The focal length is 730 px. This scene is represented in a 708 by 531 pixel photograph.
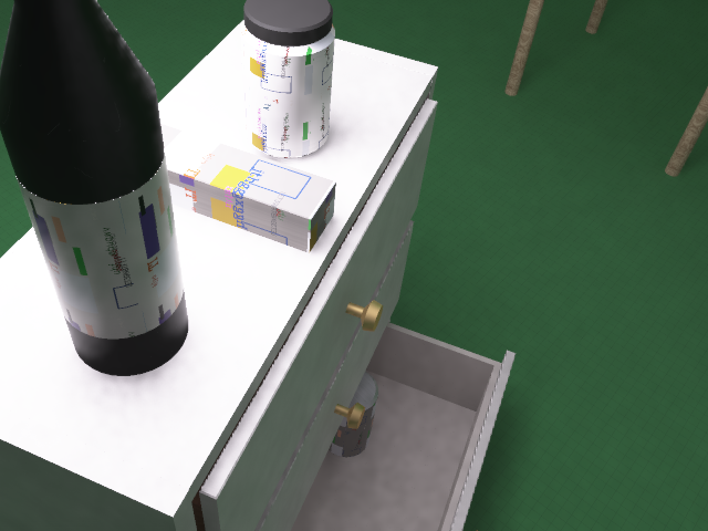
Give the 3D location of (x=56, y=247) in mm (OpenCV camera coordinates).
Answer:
(-156, -10, 381)

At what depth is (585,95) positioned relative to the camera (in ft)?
5.40

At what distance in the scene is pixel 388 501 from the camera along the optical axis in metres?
0.94

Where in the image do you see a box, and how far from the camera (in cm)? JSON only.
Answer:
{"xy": [248, 189], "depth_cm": 53.7}

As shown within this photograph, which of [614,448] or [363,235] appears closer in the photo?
[363,235]

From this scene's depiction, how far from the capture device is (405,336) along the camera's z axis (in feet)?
3.25

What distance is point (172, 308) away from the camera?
0.45 meters

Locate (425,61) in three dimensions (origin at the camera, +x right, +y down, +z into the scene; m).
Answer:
(0.164, -0.471, 1.691)

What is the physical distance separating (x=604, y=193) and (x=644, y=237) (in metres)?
0.12

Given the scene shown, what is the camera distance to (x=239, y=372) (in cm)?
47.4

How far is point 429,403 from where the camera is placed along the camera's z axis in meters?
1.05

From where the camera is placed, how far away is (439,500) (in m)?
0.95

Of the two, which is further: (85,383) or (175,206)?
(175,206)

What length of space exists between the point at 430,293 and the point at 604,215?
15.95 inches

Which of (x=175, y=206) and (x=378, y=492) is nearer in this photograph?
(x=175, y=206)

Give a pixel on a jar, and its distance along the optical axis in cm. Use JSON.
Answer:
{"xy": [287, 74], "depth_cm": 55.4}

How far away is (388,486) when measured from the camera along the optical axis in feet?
3.15

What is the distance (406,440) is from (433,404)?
0.07m

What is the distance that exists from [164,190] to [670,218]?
4.007 ft
